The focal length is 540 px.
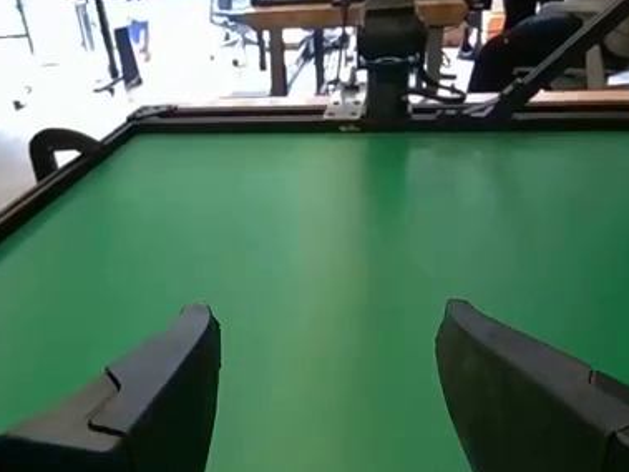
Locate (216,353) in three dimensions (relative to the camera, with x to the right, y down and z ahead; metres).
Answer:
(-0.018, 0.022, 0.098)

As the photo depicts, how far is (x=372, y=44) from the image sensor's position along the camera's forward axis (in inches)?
27.06

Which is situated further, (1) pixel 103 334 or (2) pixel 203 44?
(2) pixel 203 44

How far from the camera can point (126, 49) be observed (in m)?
4.117

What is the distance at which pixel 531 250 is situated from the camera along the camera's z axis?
1.563ft

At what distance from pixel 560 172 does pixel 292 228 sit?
31.0cm

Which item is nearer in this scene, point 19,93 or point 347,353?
point 347,353

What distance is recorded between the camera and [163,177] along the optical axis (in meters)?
0.656

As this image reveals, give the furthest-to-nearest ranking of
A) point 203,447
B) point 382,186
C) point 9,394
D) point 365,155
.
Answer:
1. point 365,155
2. point 382,186
3. point 9,394
4. point 203,447

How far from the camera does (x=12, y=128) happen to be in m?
4.058

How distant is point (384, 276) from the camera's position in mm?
449

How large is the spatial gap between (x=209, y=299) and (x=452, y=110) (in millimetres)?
475

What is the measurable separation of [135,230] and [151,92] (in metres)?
3.674

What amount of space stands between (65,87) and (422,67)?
15.327 feet

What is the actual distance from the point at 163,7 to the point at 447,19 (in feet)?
9.747

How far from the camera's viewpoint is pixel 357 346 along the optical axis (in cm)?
37.6

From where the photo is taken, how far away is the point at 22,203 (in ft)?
1.862

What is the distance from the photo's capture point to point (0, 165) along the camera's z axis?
11.145 ft

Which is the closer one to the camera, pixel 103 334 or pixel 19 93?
pixel 103 334

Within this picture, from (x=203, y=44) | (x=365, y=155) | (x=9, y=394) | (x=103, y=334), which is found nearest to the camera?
(x=9, y=394)

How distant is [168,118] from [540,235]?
0.583 meters

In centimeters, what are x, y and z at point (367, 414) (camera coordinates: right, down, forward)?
(3.1, 10.7, 32.3)

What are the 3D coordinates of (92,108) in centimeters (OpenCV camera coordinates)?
(-172.2, -98.2, 403.4)
